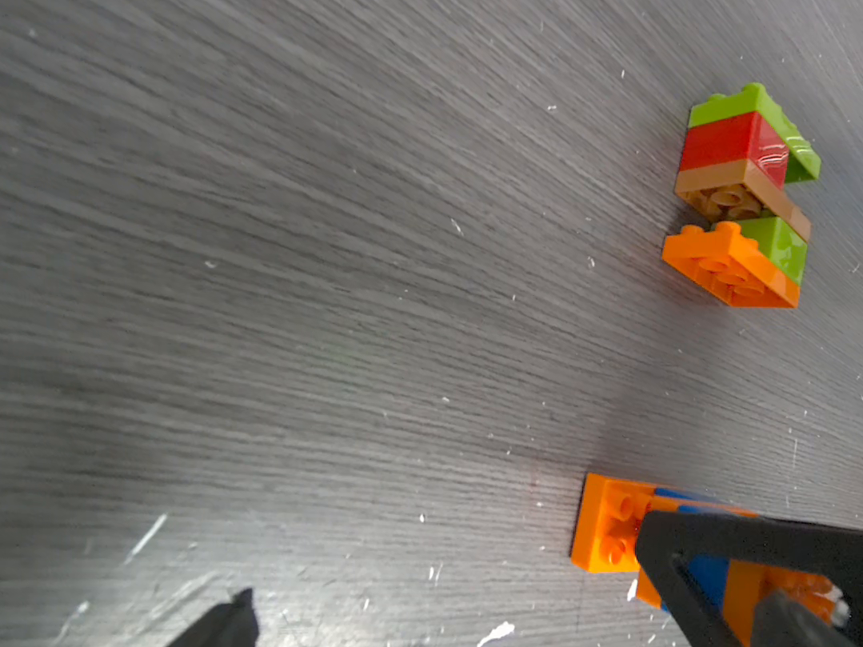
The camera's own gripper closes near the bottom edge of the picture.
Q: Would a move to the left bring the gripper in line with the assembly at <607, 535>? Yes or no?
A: No
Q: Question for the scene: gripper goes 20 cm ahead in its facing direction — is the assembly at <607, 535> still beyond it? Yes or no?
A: No
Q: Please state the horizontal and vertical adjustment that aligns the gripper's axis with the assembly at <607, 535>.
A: Right: 4.1 cm; down: 6.3 cm
